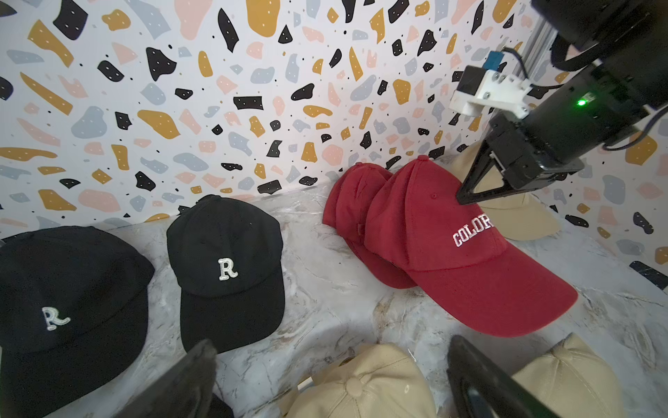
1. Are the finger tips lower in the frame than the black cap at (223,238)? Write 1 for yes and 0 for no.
1.
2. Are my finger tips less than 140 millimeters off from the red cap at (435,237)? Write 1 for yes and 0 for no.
0
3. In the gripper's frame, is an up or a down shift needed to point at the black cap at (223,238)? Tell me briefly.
Move down.
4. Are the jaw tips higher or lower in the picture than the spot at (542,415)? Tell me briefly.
The jaw tips are higher in the picture.
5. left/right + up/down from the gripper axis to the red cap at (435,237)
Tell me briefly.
You'd move 133 millimeters to the right and 65 millimeters down.
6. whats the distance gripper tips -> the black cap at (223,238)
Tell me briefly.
315 millimeters away.
